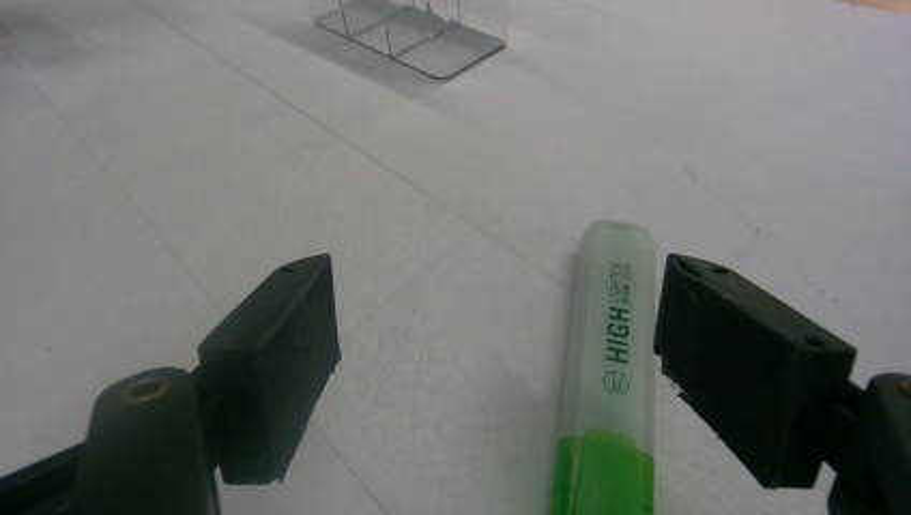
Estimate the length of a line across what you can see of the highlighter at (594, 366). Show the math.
Real size: about 2.5 cm
Opposite edges: (562, 366), (651, 367)
Size in the image = sqrt((651 - 562)^2 + (367 - 366)^2) = 89 px
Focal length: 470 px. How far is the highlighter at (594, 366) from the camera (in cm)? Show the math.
Distance from the camera = focal length * real size / size in the image = 470 * 2.5 / 89 = 13.2 cm
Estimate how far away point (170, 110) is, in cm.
25.6
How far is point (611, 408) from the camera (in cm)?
12.7
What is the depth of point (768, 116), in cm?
22.9
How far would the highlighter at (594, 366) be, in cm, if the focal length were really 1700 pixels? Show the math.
Distance from the camera = focal length * real size / size in the image = 1700 * 2.5 / 89 = 47.8 cm
